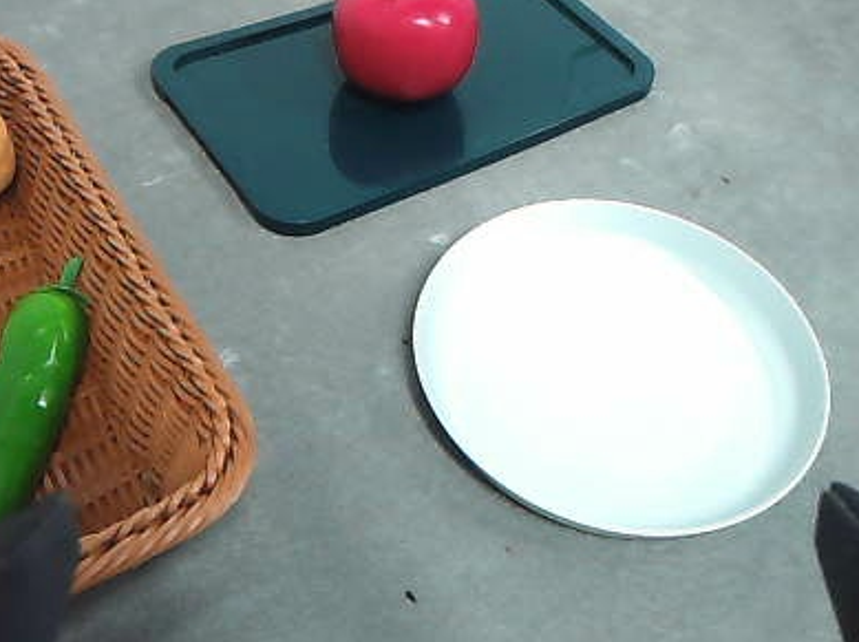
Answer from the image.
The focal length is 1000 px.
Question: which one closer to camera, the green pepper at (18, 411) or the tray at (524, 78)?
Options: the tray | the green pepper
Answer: the green pepper

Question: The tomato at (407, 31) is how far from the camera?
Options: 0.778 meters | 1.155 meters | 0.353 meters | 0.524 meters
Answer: 0.524 meters

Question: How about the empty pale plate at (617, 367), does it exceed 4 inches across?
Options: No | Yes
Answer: Yes

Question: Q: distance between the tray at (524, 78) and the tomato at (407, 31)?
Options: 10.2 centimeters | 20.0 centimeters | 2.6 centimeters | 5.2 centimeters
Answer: 10.2 centimeters

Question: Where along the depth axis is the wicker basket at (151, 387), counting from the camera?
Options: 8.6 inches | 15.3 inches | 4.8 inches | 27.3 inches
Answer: 15.3 inches

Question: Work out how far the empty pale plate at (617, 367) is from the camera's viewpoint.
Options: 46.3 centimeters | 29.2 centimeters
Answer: 46.3 centimeters

